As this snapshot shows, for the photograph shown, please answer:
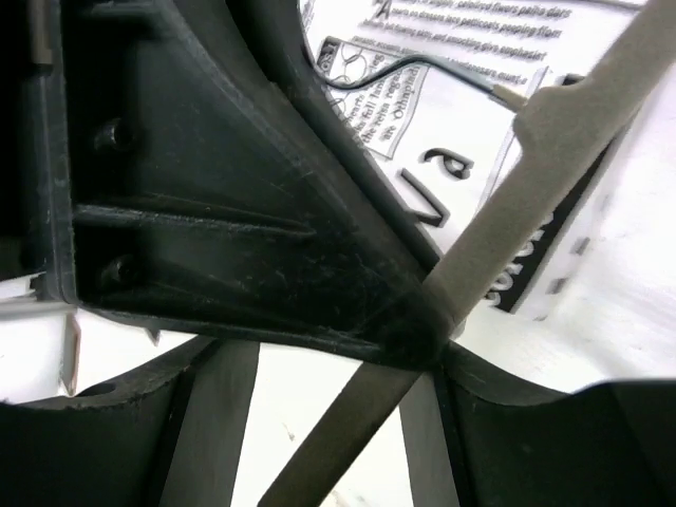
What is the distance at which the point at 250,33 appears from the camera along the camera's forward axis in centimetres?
8.3

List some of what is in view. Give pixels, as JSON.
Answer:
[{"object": "hanger", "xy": [570, 106]}]

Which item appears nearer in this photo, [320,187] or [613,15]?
[320,187]

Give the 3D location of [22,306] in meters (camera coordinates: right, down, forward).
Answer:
(-0.574, 0.091, 0.746)

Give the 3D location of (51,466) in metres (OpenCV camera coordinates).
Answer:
(-0.021, 0.015, 0.030)

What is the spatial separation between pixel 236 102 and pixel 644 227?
0.597 ft

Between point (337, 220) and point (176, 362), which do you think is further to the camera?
point (176, 362)

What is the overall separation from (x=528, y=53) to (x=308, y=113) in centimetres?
13.9

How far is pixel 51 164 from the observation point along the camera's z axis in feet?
0.269

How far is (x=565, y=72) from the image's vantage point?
16.9 centimetres

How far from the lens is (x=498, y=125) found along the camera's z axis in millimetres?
196

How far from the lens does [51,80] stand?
7.7cm

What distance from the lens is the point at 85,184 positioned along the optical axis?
0.279ft

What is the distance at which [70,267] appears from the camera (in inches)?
3.46

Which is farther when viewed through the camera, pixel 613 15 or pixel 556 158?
pixel 613 15

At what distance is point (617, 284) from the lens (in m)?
0.186

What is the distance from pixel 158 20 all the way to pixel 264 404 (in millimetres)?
73
